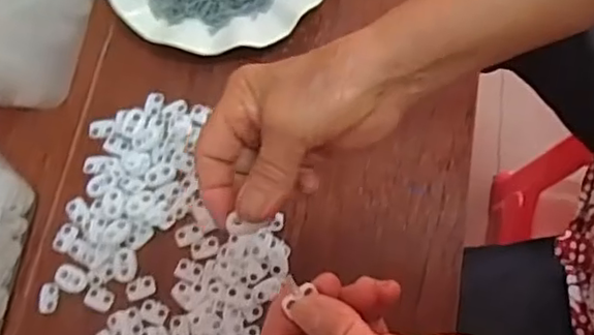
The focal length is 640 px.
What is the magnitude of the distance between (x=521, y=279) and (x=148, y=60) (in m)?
0.321

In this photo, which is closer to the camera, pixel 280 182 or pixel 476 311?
pixel 280 182

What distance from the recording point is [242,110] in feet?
1.103

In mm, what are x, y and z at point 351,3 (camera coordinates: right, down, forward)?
(44, -131, 503)

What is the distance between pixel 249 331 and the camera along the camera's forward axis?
1.397ft

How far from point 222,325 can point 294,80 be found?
0.187m

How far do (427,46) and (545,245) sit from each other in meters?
0.237

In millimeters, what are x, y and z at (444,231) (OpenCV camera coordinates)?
(105, 45, 450)

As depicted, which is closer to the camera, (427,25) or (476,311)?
(427,25)

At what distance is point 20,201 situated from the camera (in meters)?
0.454

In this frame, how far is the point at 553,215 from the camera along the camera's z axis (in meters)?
0.981

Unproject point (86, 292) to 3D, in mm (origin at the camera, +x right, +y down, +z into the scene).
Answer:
(-141, 83, 449)

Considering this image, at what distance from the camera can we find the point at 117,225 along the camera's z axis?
1.486ft

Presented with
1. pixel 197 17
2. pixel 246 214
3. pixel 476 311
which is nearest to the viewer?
pixel 246 214

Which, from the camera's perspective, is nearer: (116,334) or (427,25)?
(427,25)

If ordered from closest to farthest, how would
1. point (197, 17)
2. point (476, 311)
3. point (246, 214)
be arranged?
point (246, 214) < point (476, 311) < point (197, 17)

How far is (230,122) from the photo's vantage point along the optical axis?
13.31 inches

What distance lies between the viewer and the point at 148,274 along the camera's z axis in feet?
1.468

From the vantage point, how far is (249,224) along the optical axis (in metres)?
0.333

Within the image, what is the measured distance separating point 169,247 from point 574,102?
1.157 ft

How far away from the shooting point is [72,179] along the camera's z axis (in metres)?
0.475

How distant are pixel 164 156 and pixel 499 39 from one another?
25.6cm
